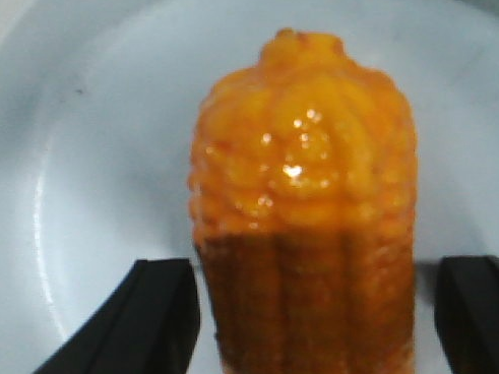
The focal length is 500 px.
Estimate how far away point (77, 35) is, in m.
0.125
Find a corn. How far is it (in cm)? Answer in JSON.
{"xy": [303, 234], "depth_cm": 9.1}
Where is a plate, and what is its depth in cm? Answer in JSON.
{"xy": [95, 152], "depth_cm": 13.5}
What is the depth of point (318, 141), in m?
0.089
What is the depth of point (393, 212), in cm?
9.6
